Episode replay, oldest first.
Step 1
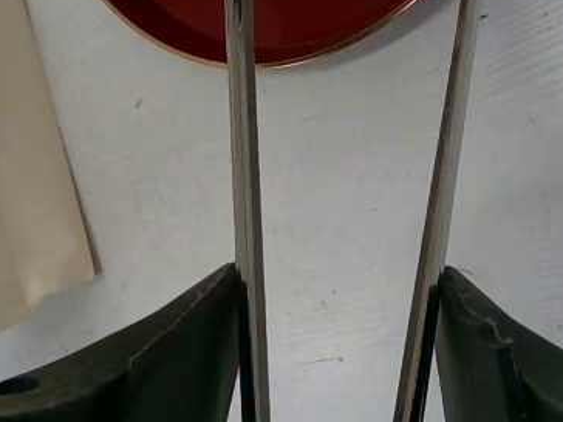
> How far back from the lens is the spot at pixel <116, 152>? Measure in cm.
around 41.7 cm
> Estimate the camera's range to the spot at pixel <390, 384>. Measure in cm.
around 33.5 cm
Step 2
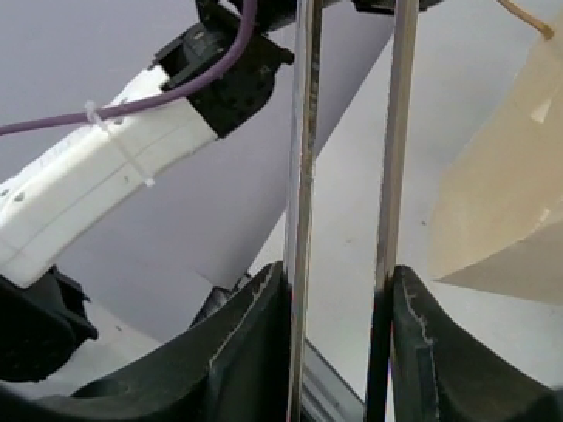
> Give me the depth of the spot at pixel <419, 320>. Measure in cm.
around 10.3 cm
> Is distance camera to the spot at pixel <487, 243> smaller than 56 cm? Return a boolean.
true
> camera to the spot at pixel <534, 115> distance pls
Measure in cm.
around 30.6 cm
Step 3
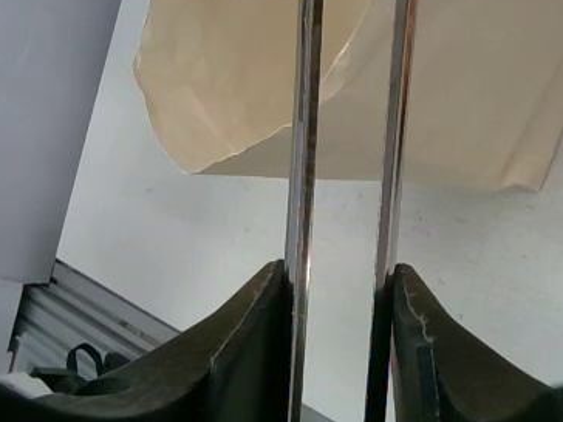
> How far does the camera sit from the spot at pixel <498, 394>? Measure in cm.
around 7.0 cm
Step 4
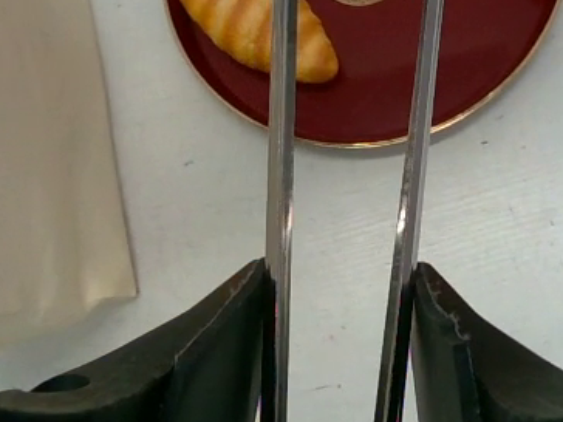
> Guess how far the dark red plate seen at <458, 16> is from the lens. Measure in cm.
around 43.2 cm
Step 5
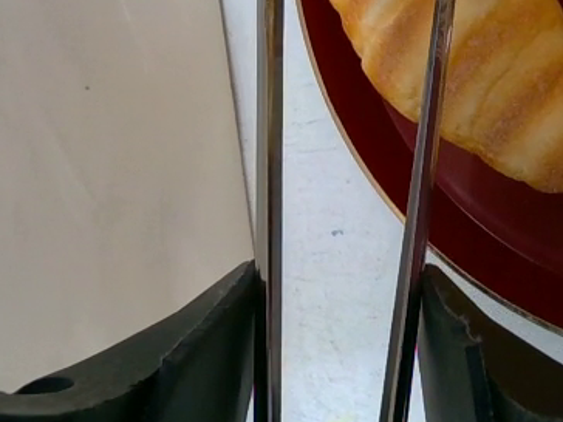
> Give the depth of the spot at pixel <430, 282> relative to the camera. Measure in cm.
around 12.6 cm
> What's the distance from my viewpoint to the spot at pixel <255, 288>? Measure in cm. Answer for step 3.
around 12.6 cm
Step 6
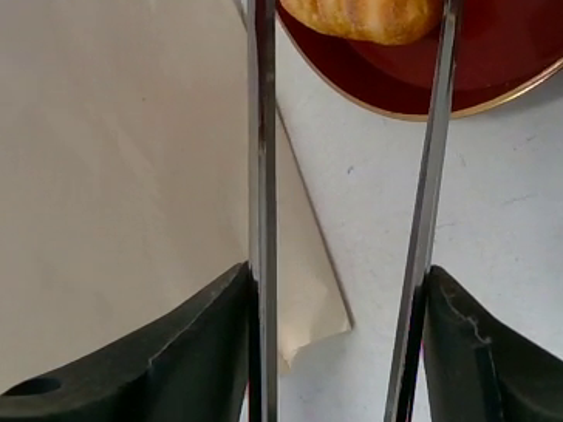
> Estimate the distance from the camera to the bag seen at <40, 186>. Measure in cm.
around 34.9 cm
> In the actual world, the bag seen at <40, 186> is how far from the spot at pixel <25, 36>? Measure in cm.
around 8.9 cm
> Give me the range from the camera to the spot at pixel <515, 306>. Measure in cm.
around 25.7 cm
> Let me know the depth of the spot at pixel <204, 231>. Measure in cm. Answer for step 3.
around 69.0 cm
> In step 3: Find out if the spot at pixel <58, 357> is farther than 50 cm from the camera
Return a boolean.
true
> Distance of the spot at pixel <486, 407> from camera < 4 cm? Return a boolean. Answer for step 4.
false
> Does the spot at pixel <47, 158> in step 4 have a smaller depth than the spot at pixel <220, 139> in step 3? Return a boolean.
false
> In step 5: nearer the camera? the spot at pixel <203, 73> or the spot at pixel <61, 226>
the spot at pixel <61, 226>
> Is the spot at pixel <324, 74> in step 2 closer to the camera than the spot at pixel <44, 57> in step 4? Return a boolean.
false
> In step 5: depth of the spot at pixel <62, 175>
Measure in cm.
around 25.6 cm
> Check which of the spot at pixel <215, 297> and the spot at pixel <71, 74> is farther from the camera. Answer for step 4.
the spot at pixel <71, 74>
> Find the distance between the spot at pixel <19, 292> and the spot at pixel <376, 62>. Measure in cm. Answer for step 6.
around 22.1 cm
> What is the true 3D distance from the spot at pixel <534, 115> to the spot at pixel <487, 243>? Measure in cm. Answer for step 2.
around 7.3 cm
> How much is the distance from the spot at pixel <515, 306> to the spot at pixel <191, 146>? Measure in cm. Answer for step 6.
around 22.1 cm
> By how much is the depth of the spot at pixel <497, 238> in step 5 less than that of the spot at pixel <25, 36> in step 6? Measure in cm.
13.2 cm
